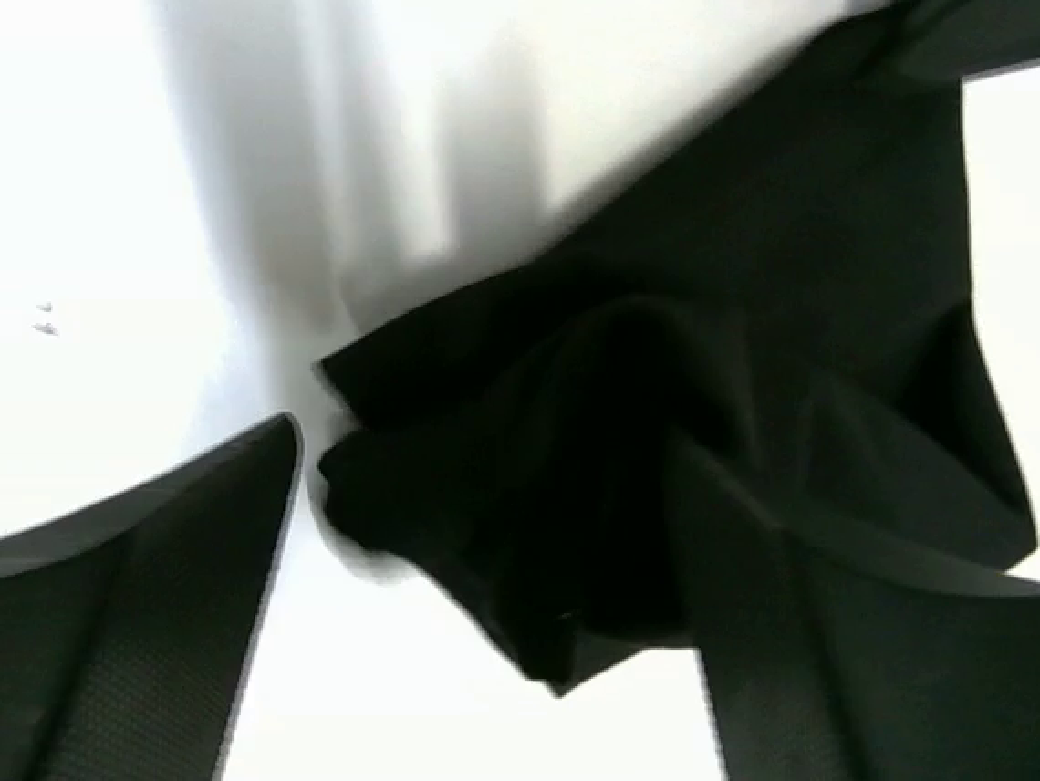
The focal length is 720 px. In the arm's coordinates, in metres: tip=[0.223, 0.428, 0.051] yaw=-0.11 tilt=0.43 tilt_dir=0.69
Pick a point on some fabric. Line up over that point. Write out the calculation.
Fabric: at (767, 298)
Spot straight below the gripper: (469, 410)
Gap right in the image: about 0.076 m
Gap up in the image: about 0.010 m
Image right, in the arm's axes = (cos(yaw), sin(yaw)) = (cos(-0.11), sin(-0.11)) = (0.994, -0.110)
Image up, in the arm's axes = (-sin(yaw), cos(yaw)) = (0.110, 0.994)
Move = gap right * image right + gap up * image up = 0.076 * (0.994, -0.110) + 0.010 * (0.110, 0.994) = (0.077, 0.002) m
Goal = tip + move = (0.223, 0.428) + (0.077, 0.002) = (0.300, 0.430) m
Length of the move = sqrt(0.077^2 + 0.002^2) = 0.077 m
Already lined up (within 0.02 m)? 0.077 >= 0.02, so no
